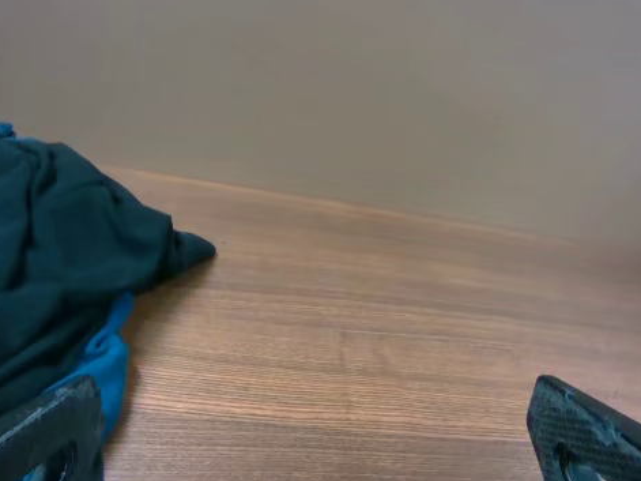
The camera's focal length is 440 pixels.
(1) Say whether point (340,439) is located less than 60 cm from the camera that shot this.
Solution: Yes.
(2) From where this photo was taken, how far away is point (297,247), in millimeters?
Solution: Its depth is about 504 mm.
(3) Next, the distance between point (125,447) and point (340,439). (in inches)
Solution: approx 5.3 in
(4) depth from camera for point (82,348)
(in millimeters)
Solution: 271 mm from the camera.
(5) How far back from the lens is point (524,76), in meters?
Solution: The depth is 0.563 m.
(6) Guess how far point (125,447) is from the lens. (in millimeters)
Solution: 259 mm or so.
